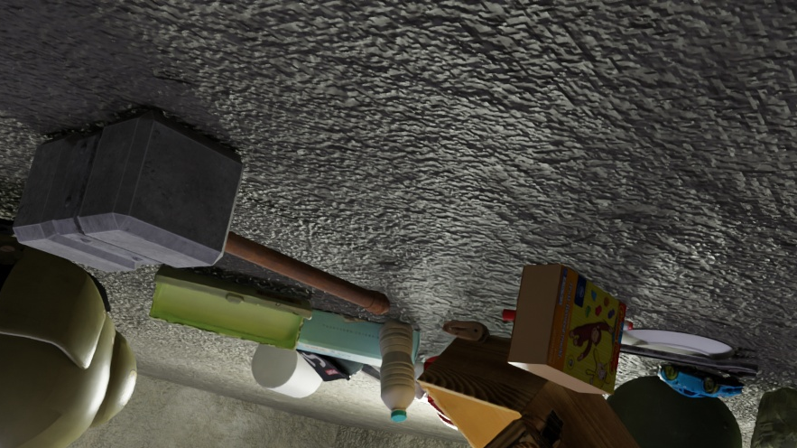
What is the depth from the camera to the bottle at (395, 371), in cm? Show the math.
Edge pixels: (393, 320), (400, 422)
True span across the view: about 13.0 cm
Span in the image = sqrt((400 - 393)^2 + (422 - 320)^2) = 102 px
Focal length: about 830 px
Depth = focal length * true span / span in the image = 830 * 13.0 / 102 = 105.8 cm
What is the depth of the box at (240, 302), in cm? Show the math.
Edge pixels: (153, 280), (311, 316)
True span across the view: about 19.8 cm
Span in the image = sqrt((311 - 153)^2 + (316 - 280)^2) = 162 px
Depth = focal length * true span / span in the image = 830 * 19.8 / 162 = 101.4 cm
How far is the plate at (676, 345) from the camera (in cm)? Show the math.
Edge pixels: (622, 333), (733, 352)
True span across the view: about 12.7 cm
Span in the image = sqrt((733 - 622)^2 + (352 - 333)^2) = 113 px
Depth = focal length * true span / span in the image = 830 * 12.7 / 113 = 93.3 cm
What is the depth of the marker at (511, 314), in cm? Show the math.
Edge pixels: (500, 315), (634, 323)
True span across the view: about 14.2 cm
Span in the image = sqrt((634 - 500)^2 + (323 - 315)^2) = 134 px
Depth = focal length * true span / span in the image = 830 * 14.2 / 134 = 88.0 cm
